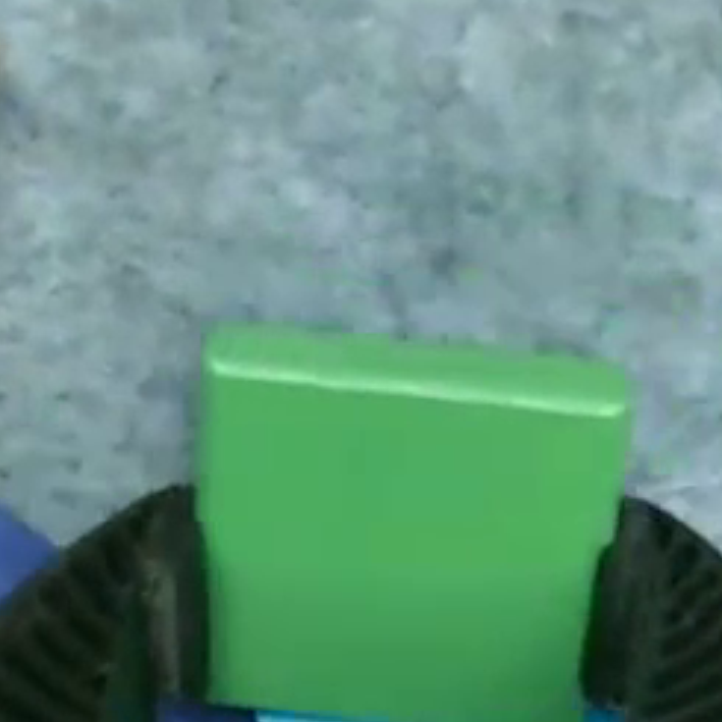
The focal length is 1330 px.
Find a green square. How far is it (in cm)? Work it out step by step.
Pixel: (405, 499)
Opposite edges: (203, 514), (598, 553)
Size in pixels = √((598 − 203)² + (553 − 514)²) = 397 px
True size ≈ 3.3 cm
Depth = focal length × true size / size in pixels = 1330 × 3.3 / 397 = 11.1 cm
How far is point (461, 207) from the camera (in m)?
0.107
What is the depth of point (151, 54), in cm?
10.2
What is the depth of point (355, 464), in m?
0.108
